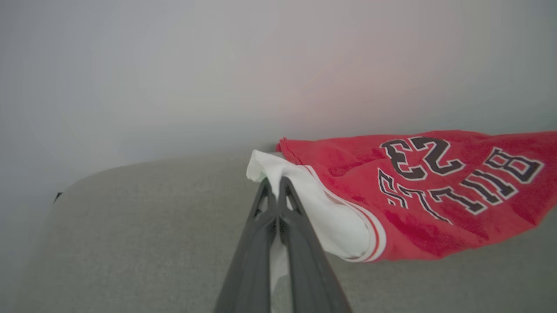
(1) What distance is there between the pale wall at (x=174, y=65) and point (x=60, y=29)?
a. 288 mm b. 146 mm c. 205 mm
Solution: b. 146 mm
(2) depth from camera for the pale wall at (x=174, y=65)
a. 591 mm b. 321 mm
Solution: b. 321 mm
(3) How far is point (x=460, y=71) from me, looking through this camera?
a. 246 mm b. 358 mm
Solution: b. 358 mm
